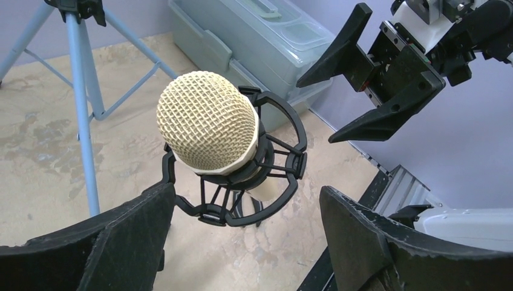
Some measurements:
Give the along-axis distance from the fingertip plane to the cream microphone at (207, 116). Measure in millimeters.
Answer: 9
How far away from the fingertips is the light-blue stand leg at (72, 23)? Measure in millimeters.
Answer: 325
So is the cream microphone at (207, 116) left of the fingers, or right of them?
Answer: left
